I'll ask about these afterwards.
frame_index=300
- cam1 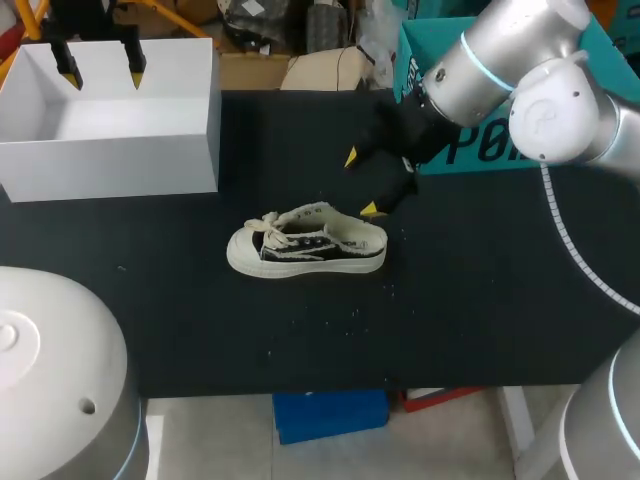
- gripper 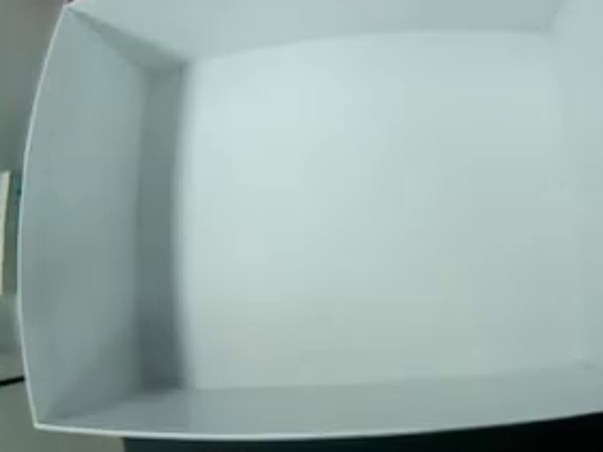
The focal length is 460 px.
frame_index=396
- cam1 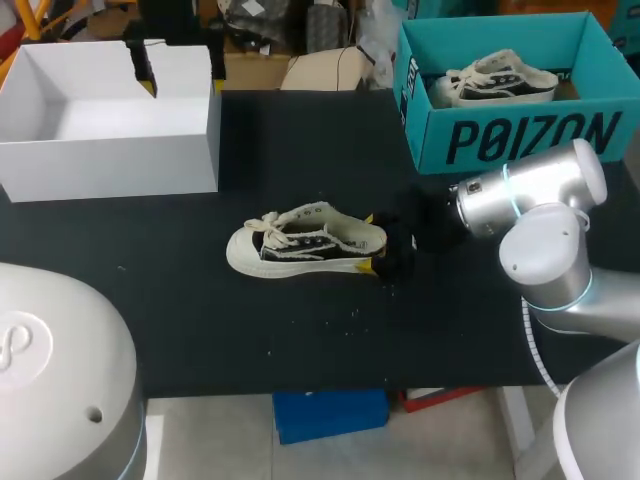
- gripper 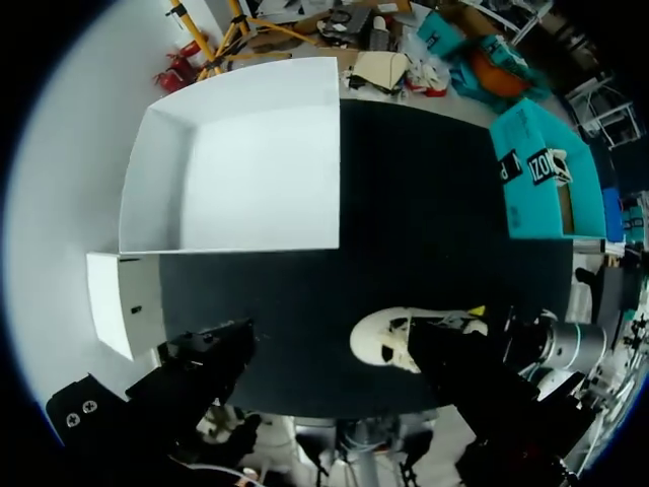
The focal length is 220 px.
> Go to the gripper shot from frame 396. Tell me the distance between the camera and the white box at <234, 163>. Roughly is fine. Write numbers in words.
Thirty-seven centimetres
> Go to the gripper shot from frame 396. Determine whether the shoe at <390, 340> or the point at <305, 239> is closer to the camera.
The shoe at <390, 340>
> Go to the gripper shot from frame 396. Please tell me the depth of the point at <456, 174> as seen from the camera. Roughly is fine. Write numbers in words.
Thirty-six centimetres
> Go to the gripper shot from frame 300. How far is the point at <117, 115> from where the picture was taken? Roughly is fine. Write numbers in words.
Thirty-seven centimetres
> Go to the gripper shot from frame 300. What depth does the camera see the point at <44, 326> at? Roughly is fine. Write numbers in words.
Twenty-seven centimetres
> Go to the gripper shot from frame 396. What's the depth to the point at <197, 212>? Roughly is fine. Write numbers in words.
Thirty-seven centimetres
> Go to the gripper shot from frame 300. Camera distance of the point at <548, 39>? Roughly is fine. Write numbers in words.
Thirty-three centimetres
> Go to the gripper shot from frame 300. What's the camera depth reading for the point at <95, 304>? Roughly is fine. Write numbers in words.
Thirty-three centimetres
